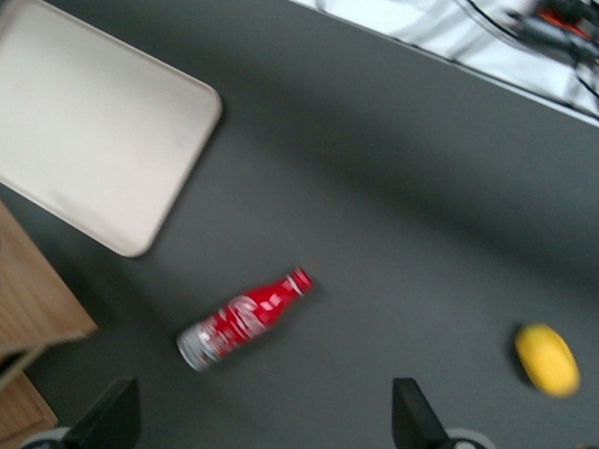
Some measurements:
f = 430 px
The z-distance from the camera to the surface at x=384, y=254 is 572 millimeters.
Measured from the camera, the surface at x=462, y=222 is 569 millimeters away.
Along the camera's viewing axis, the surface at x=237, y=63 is 614 millimeters out.
